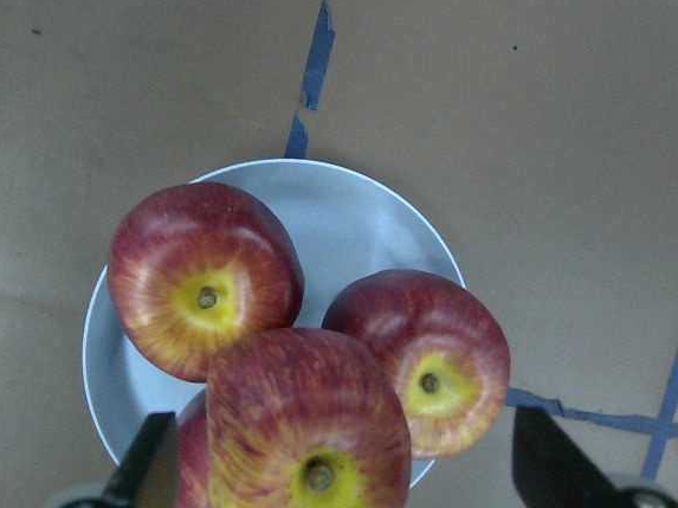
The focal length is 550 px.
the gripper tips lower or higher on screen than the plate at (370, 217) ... lower
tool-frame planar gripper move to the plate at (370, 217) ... 0.02 m to the right, then 0.05 m up
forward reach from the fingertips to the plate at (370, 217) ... 0.11 m
